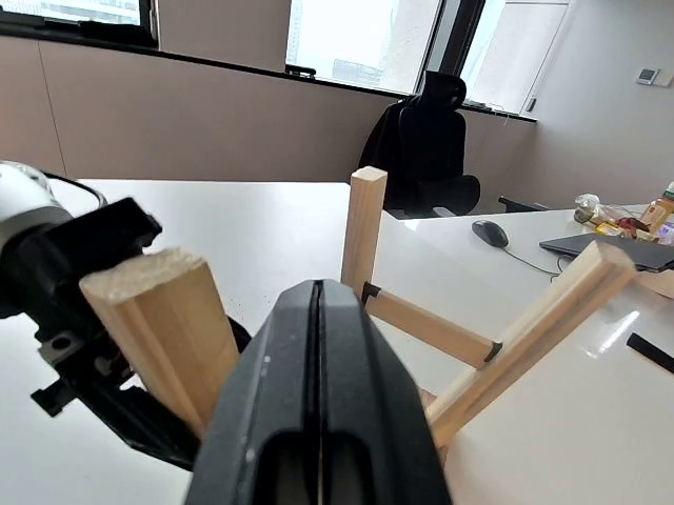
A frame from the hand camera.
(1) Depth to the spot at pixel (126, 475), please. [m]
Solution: 0.252 meters
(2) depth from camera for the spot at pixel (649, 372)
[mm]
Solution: 487 millimeters
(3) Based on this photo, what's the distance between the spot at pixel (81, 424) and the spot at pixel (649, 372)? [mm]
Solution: 739 millimeters
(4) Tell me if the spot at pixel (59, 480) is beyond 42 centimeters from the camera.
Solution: no
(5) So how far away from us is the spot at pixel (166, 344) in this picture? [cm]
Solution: 11.3 centimeters
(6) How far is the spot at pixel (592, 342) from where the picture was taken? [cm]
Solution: 52.4 centimeters
